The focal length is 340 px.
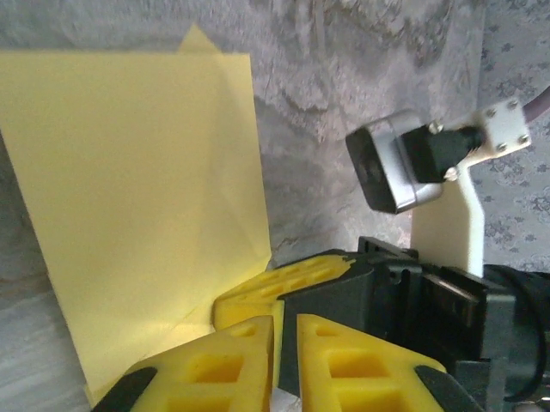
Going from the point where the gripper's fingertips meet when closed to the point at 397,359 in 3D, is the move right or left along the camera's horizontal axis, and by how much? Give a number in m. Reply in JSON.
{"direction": "right", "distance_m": 0.022}

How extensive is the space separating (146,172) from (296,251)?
0.345 feet

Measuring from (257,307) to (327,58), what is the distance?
0.14 meters

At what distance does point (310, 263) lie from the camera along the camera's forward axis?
0.556ft

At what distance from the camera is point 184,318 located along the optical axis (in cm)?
14.2

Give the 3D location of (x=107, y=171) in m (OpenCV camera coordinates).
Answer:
(-0.056, -0.011, 0.109)

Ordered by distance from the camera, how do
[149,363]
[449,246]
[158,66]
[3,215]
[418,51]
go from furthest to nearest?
[418,51] > [449,246] > [158,66] > [3,215] > [149,363]

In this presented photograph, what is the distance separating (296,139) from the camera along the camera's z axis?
179 mm

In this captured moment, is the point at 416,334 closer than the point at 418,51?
Yes

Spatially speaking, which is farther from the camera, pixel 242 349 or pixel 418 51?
pixel 418 51

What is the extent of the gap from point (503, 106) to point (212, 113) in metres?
0.11

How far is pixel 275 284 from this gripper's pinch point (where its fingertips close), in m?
0.06

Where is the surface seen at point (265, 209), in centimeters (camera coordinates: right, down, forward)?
(-0.7, 0.2, 17.0)

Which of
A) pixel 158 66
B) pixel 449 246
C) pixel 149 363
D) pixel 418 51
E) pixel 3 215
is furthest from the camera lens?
pixel 418 51

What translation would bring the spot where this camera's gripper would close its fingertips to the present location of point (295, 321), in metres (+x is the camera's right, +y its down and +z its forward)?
(0.005, 0.009, 0.037)

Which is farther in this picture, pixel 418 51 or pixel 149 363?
pixel 418 51

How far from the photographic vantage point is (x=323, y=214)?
0.691 feet

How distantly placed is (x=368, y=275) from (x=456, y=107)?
1.101ft

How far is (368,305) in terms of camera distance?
0.438 feet

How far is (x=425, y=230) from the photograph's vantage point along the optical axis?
159mm

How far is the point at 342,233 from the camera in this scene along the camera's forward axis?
0.765 ft

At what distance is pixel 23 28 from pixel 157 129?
43mm

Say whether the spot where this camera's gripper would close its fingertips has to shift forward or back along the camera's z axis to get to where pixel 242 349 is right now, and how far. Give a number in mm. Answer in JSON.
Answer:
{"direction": "back", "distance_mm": 22}

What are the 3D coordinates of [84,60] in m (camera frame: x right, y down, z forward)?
(-0.058, -0.043, 0.099)

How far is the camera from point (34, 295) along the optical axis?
0.10 m

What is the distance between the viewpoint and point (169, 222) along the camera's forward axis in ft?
0.41
